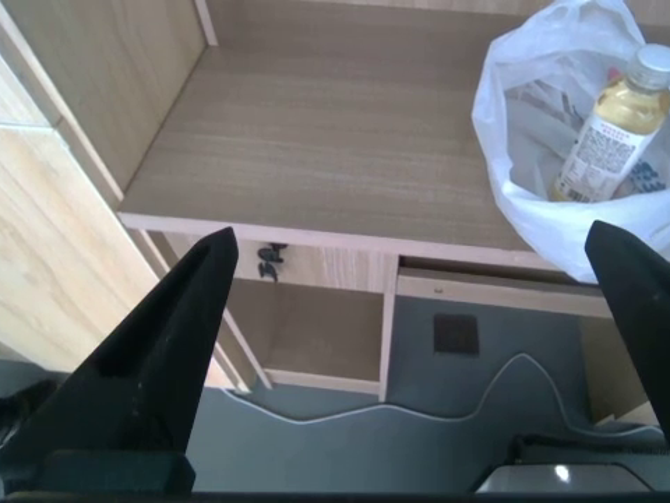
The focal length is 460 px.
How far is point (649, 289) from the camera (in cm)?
10.2
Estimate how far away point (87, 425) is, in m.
0.073
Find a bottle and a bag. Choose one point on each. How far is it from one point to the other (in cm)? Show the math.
Bottle: pixel (633, 109), depth ≈ 40.7 cm
Bag: pixel (557, 57), depth ≈ 58.3 cm
Gap across the image ≈ 12.4 cm
Depth gap = 58.3 - 40.7 = 17.6 cm
Distance = √(gap across the image² + depth gap²) = √(12.4² + 17.6²) = 21.5 cm
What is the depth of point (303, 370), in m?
1.017
